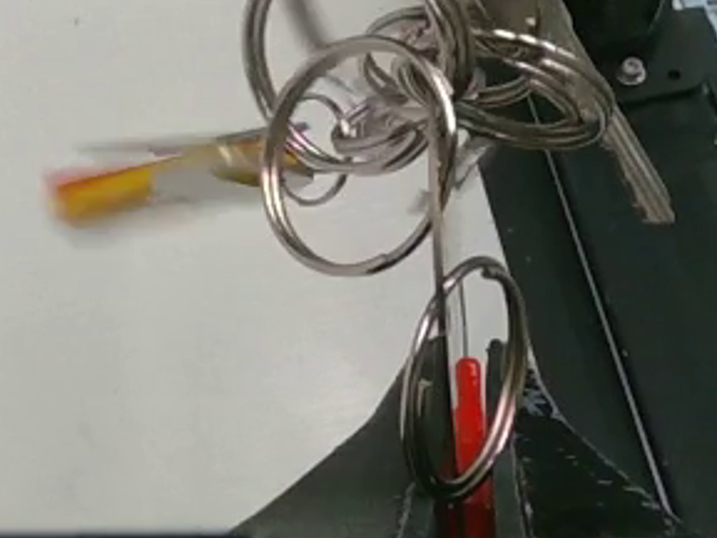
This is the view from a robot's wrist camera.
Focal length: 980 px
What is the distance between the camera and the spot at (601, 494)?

9 centimetres

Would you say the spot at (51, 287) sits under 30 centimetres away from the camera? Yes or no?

no

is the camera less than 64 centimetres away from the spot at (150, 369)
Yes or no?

yes

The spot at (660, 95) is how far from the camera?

45 centimetres

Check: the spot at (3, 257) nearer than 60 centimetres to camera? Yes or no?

yes

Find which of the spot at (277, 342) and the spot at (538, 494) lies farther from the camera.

the spot at (277, 342)

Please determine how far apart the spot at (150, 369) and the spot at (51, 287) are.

6 centimetres

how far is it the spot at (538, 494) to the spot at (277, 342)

34 centimetres

